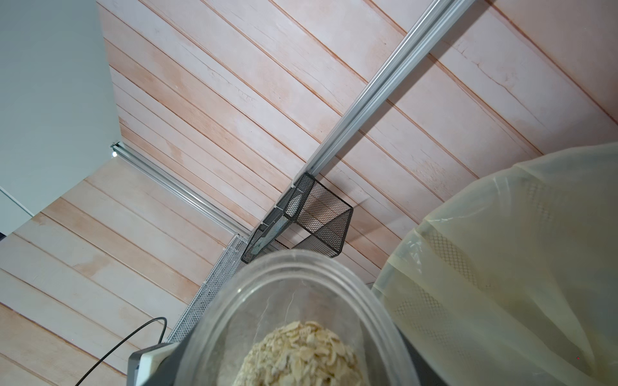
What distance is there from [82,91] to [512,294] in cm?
84.7

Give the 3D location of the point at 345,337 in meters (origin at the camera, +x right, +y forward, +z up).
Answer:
(0.016, 0.071, -0.046)

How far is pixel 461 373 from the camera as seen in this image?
7.22 inches

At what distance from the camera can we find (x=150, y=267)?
0.645 meters

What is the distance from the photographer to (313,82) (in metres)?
0.379

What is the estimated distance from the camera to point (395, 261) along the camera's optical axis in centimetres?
21.3

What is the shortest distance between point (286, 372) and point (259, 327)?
17 millimetres

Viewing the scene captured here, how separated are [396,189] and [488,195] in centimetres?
27.3

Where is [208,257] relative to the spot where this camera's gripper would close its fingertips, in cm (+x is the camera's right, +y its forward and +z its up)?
(-29.4, 62.5, -15.7)

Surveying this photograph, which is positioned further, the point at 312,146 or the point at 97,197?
the point at 97,197

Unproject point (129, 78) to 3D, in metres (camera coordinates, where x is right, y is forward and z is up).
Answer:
(-0.424, 0.548, 0.264)

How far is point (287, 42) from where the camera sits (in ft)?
1.168

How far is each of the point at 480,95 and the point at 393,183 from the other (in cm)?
18.5

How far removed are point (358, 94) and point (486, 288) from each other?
29.5 cm

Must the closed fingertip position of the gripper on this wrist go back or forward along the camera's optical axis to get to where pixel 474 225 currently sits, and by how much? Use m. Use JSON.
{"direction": "forward", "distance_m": 0.089}

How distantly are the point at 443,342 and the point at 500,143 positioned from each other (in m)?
0.305

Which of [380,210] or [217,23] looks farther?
[380,210]

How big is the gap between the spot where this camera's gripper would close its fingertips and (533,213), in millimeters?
194

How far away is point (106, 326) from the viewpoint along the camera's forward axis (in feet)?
1.816

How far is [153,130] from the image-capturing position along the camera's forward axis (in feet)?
2.104

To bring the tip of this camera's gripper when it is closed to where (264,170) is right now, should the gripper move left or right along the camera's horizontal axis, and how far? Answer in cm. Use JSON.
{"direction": "left", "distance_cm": 8.4}

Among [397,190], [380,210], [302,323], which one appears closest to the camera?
[302,323]

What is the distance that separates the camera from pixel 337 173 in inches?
18.66

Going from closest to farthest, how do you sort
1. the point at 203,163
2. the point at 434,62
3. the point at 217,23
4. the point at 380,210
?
the point at 434,62 → the point at 217,23 → the point at 380,210 → the point at 203,163

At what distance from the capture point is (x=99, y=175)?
694 millimetres

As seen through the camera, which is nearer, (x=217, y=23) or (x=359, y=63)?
(x=359, y=63)

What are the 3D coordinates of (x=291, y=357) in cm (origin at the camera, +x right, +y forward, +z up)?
(-0.1, 6.7, -4.8)
